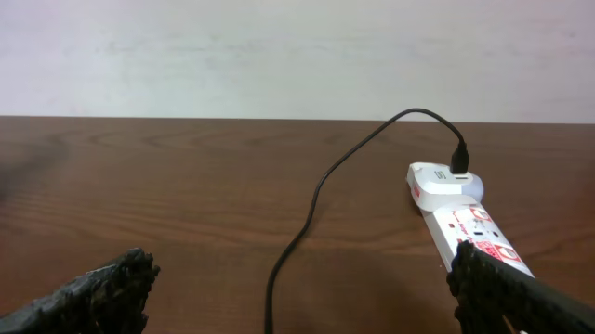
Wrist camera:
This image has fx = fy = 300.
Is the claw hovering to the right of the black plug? No.
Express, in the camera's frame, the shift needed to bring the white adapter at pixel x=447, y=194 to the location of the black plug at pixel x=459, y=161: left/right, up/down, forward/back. Right by 0.7 in, up by 1.4 in, forward by 0.3 in.
